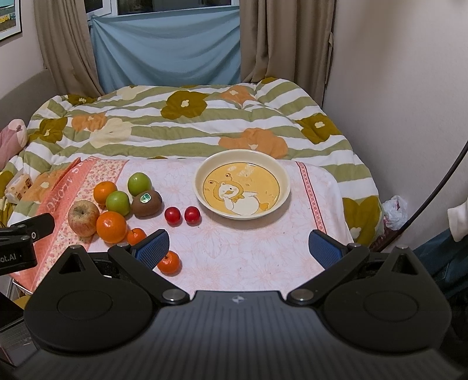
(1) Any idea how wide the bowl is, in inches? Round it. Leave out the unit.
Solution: 8
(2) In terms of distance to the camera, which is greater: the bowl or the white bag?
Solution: white bag
